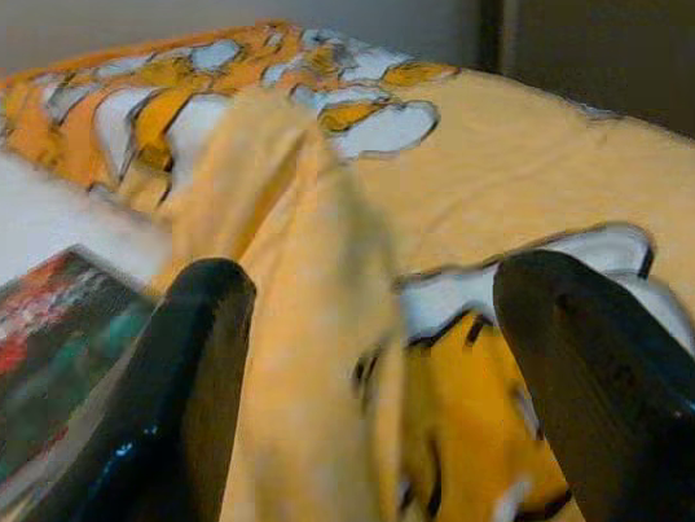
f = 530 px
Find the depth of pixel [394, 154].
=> 51.3 cm
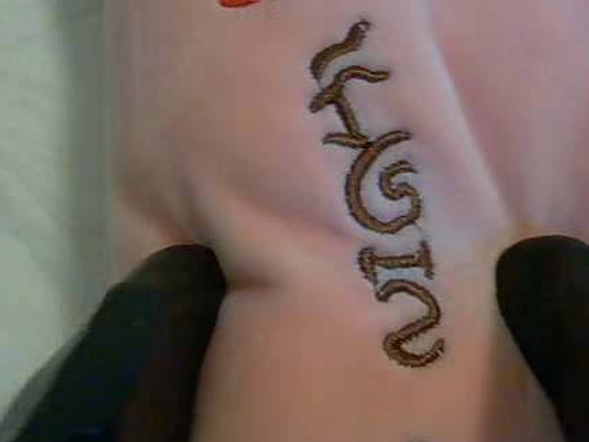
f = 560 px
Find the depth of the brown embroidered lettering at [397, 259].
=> 8.8 cm
